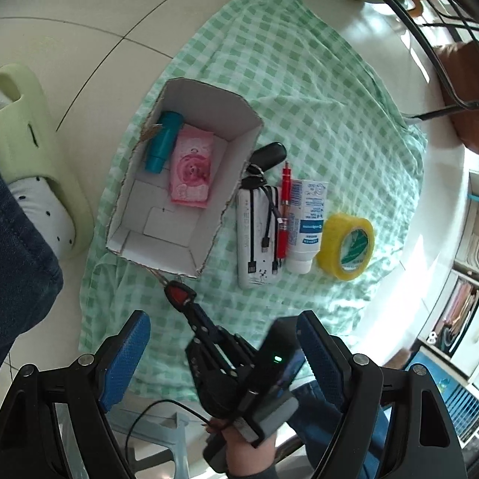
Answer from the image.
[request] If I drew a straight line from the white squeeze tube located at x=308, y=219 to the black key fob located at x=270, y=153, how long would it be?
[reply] 10.1 cm.
